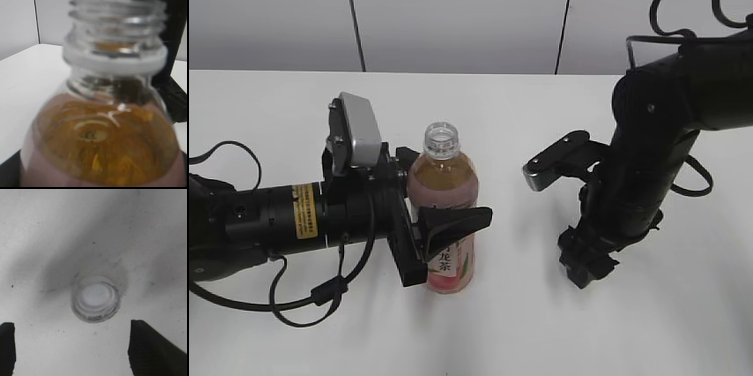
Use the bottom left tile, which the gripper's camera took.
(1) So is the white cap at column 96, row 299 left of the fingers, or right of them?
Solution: right
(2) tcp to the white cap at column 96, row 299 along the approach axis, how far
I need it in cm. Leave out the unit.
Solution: 2.9
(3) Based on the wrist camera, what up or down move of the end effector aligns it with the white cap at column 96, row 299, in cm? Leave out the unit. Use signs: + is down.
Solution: -0.9
